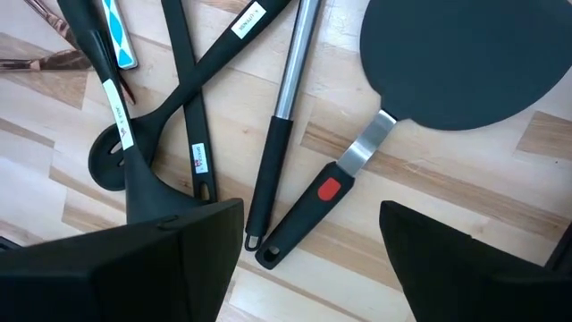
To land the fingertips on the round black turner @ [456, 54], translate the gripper 112 mm to the right, 56 mm up and 129 mm forward.
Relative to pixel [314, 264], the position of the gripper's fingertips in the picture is higher.
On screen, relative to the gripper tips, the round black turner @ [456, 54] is higher.
